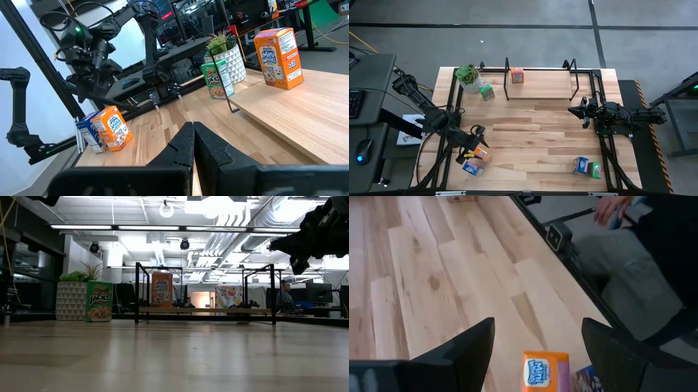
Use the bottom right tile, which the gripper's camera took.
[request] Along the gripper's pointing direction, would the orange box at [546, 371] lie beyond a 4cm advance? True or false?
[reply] false
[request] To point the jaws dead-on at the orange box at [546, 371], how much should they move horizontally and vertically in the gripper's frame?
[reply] right: 0.9cm, down: 5.7cm
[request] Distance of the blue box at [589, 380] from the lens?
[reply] approximately 20.5cm
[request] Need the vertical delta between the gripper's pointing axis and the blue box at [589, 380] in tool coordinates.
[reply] down: 10.8cm
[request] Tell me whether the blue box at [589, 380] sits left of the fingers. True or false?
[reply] false
